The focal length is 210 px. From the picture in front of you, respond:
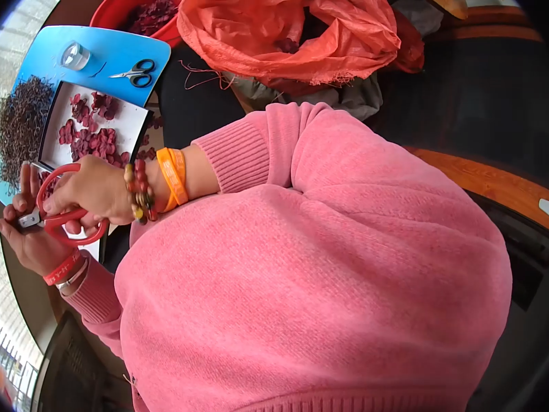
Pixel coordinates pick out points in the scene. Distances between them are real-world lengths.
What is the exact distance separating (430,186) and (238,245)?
0.394ft

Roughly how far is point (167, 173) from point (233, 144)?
0.068 metres

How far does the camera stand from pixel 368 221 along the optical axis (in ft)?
0.383

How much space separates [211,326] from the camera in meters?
0.107

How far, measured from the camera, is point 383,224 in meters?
0.109

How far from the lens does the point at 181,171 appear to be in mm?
174

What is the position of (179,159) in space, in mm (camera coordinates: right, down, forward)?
(-86, -43, 175)

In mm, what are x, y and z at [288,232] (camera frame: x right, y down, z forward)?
(7, 13, 104)

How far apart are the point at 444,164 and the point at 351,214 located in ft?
2.240

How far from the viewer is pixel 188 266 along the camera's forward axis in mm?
115

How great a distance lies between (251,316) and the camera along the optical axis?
0.100 m

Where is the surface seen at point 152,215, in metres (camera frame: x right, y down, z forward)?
(-0.115, 0.009, 0.175)

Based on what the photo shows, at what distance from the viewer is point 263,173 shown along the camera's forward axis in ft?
0.716

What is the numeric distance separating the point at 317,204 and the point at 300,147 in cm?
9.0

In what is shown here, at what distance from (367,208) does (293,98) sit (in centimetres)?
62.9

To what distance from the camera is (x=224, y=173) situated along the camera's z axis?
19.2 centimetres

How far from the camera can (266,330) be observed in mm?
96

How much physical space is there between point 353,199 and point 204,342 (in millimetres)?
135
